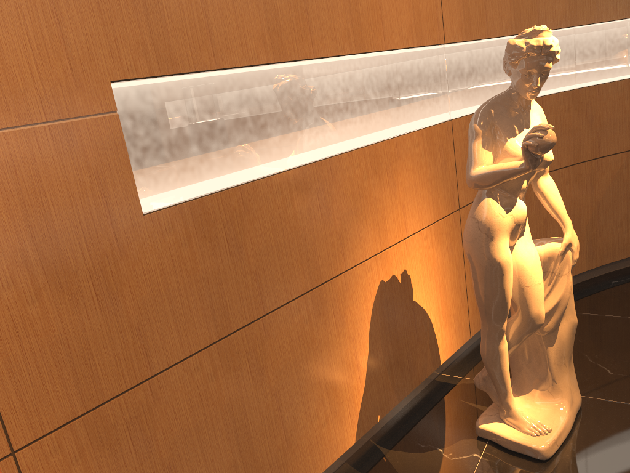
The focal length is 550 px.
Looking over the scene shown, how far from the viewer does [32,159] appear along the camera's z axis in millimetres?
1454

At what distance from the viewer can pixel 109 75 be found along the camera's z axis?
159 centimetres

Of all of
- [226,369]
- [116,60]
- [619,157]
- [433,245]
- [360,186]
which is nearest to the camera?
[116,60]

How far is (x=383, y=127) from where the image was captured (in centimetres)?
259

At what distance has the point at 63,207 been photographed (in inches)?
59.9

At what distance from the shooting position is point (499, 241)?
2.25 meters

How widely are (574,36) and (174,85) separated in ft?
9.86

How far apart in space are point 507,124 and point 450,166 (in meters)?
0.86

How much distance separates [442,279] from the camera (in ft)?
10.1

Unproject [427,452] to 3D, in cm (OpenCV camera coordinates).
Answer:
(54, 103, 260)

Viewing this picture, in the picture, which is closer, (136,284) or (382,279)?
(136,284)

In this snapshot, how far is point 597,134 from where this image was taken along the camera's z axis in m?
3.88

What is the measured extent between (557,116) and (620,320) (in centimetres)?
140

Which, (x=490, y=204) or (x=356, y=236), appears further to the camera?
(x=356, y=236)

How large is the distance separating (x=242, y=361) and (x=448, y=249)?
1.54m

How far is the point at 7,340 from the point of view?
1439 millimetres

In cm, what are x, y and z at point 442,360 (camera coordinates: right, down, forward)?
(74, 72, 315)

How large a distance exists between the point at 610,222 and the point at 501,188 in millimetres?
2347

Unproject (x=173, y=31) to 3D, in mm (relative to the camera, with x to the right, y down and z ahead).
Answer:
(-449, -652, 1735)

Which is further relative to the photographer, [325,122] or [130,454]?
[325,122]

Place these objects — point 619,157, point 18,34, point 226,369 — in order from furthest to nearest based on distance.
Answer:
point 619,157 → point 226,369 → point 18,34

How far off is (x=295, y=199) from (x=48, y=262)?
972 millimetres

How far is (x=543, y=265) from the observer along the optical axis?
8.23 ft
